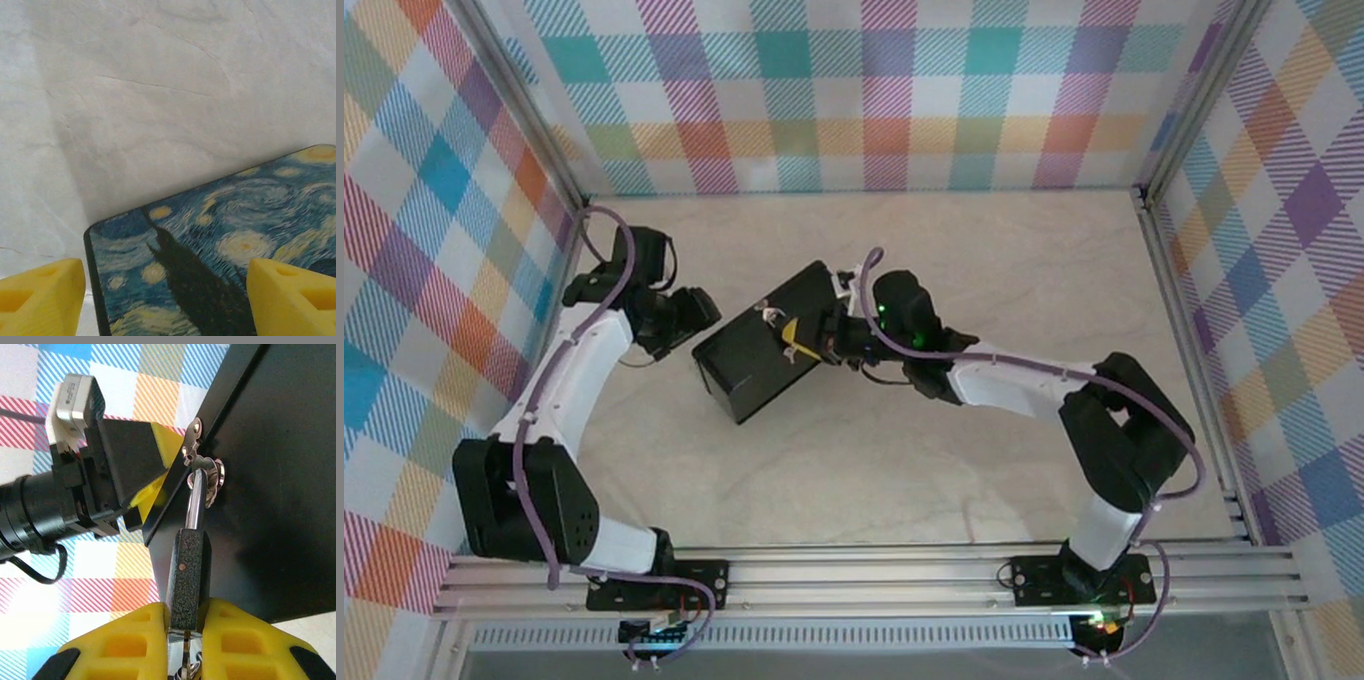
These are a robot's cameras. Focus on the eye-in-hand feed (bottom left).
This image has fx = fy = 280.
> Looking at this photo, what's the depth of the spot at <4, 512>?
7.8 inches
> The spot at <54, 436> is how far from the spot at <114, 538>?
16.5 inches
> Say the depth of the padlock seen at <188, 568>.
3.2 inches
> Tell me the distance from the camera to the spot at <36, 410>.
20.0 inches
> Of the two, the spot at <54, 436> and the spot at <10, 391>, which is closest to the camera?
the spot at <54, 436>
> Estimate the distance between the camera and the spot at <114, 538>.
23.9 inches
> What's the z-distance of the spot at <26, 541> from the camera?
8.2 inches
> Can you estimate how far the spot at <26, 541> is from the padlock seen at <188, 568>?
6.7 inches
